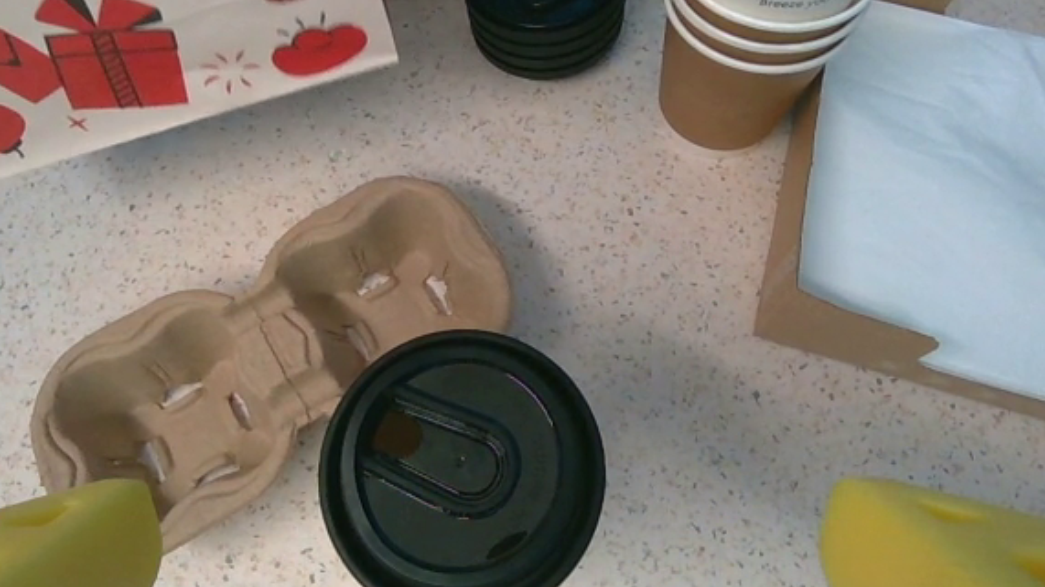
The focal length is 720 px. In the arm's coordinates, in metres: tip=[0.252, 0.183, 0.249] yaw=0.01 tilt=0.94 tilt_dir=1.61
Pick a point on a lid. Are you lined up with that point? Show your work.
Lid: at (463, 456)
Where the gripper would land if it went straight down: (500, 572)
Error right in the image ≈ -0.011 m
Error up in the image ≈ 0.032 m
Image right, in the arm's axes = (cos(yaw), sin(yaw)) = (cos(0.01), sin(0.01)) = (1.000, 0.010)
Image up, in the arm's axes = (-sin(yaw), cos(yaw)) = (-0.010, 1.000)
Move = error right × image right + error up × image up = -0.011 × (1.000, 0.010) + 0.032 × (-0.010, 1.000) = (-0.011, 0.032) m
Target = tip + move = (0.252, 0.183) + (-0.011, 0.032) = (0.241, 0.215) m
Length of the move = √((-0.011)² + 0.032²) = 0.034 m
Lined up (within 0.02 m)? 0.034 ≥ 0.02, so no
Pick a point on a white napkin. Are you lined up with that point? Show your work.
White napkin: at (932, 224)
Where the gripper would land if it went straight down: (500, 572)
Error right in the image ≈ 0.208 m
Error up in the image ≈ 0.156 m
Image right, in the arm's axes = (cos(yaw), sin(yaw)) = (cos(0.01), sin(0.01)) = (1.000, 0.010)
Image up, in the arm's axes = (-sin(yaw), cos(yaw)) = (-0.010, 1.000)
Move = error right × image right + error up × image up = 0.208 × (1.000, 0.010) + 0.156 × (-0.010, 1.000) = (0.206, 0.158) m
Target = tip + move = (0.252, 0.183) + (0.206, 0.158) = (0.458, 0.341) m
Length of the move = √(0.206² + 0.158²) = 0.260 m
Lined up (within 0.02 m)? 0.260 ≥ 0.02, so no
